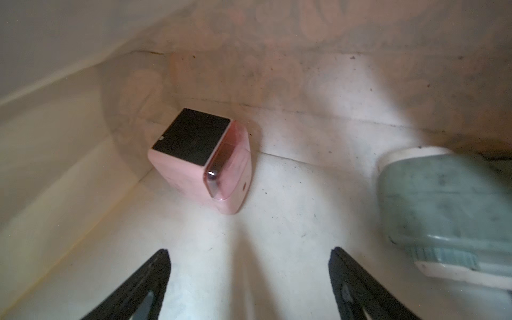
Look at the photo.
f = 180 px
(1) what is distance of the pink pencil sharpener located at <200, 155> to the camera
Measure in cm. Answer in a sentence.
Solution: It's 14.1 cm away.
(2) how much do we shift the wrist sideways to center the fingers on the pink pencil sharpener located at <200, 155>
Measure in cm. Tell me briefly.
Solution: 4.1 cm to the left, roughly.
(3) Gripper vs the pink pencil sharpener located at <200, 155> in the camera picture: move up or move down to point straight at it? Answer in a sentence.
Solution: Move the hand up.
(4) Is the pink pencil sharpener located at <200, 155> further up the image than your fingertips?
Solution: Yes.
